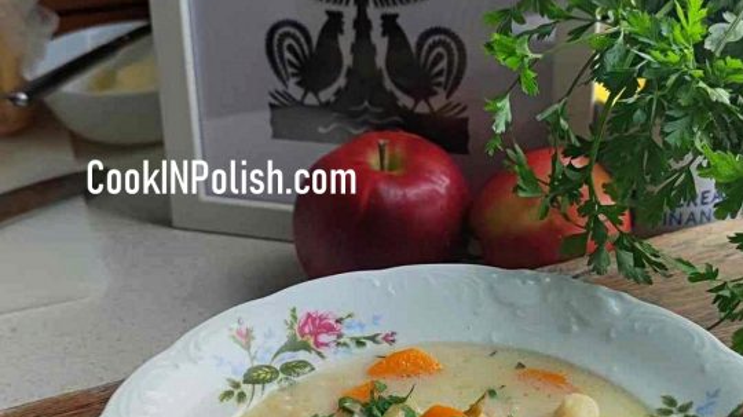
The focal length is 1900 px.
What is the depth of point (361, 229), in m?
0.751
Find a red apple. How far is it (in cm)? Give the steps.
Position in the image: (383, 208)
Edges: (295, 244), (461, 174)
Span in the image = √((461 − 295)² + (244 − 174)²) = 180 px
Real span ≈ 7.2 cm
Distance from the camera = focal length × real span / span in the image = 1900 × 7.2 / 180 = 76.0 cm
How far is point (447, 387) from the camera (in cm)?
64.4
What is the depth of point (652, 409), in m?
0.628
